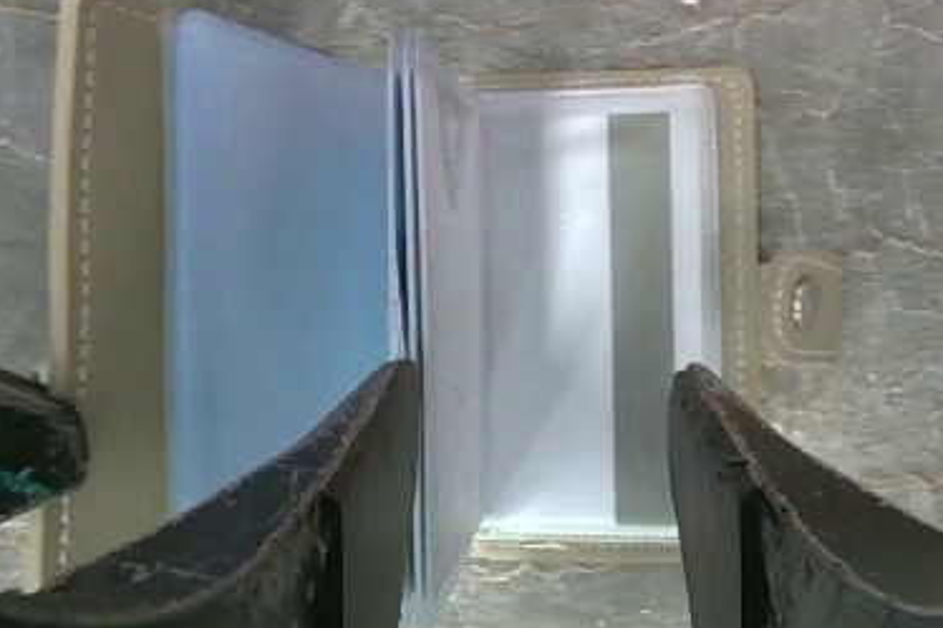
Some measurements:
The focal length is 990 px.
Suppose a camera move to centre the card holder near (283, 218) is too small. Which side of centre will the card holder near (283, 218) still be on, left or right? Left
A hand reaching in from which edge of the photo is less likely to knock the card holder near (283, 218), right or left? Right
